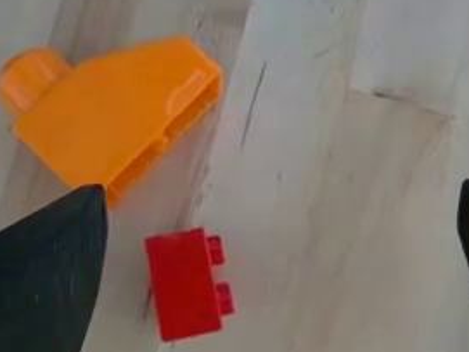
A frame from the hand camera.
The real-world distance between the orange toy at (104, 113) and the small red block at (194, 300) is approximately 3 inches.
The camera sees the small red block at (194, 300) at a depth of 7 inches.
